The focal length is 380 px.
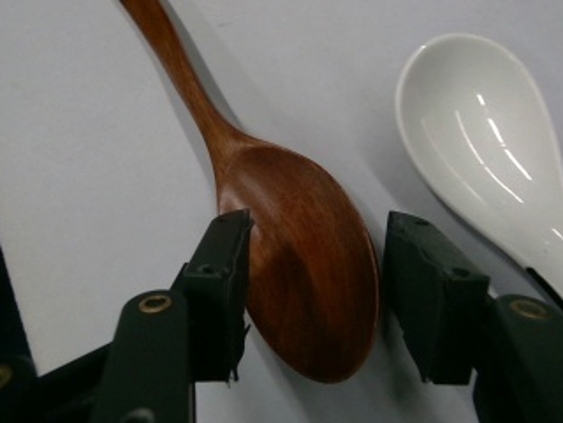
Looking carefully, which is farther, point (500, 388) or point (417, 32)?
point (417, 32)

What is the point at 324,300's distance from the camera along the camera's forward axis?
0.087m

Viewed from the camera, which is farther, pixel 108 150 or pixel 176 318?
pixel 108 150

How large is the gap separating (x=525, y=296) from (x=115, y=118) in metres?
0.138

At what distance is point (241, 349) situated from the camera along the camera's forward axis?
0.080 m

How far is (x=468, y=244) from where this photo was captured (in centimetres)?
10.9

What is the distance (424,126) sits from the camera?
109 millimetres

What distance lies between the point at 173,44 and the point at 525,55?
0.125 metres

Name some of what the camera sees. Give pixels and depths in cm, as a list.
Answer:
- white spoon (488, 150): 11.0 cm
- wooden spoon (307, 256): 8.9 cm

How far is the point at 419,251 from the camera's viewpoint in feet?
0.247

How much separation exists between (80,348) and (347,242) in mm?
84

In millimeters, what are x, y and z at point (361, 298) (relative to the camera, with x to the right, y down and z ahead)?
(18, 20, 87)

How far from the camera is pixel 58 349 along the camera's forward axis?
0.367 feet

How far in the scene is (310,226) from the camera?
91 mm

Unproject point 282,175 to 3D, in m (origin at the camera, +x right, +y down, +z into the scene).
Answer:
(0.000, -0.009, 0.097)

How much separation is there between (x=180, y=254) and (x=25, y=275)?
5.2 centimetres

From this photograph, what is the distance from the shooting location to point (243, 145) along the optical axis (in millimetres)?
106

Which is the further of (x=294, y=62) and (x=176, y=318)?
(x=294, y=62)
